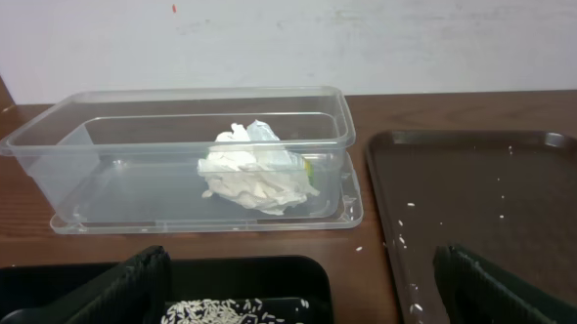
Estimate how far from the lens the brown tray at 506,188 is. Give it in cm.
37 cm
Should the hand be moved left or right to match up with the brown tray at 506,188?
right
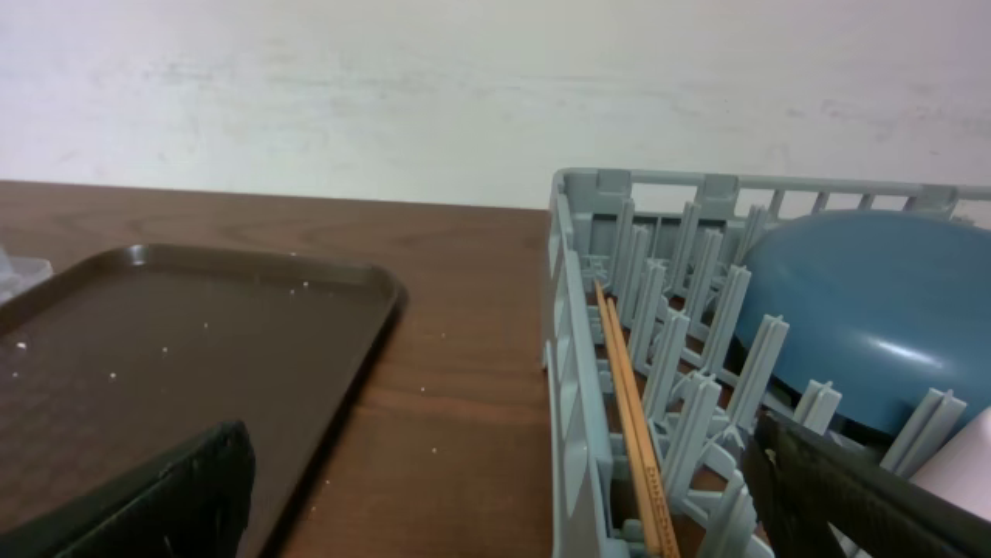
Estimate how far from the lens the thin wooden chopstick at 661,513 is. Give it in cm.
24 cm
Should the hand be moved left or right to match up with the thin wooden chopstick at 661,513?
right
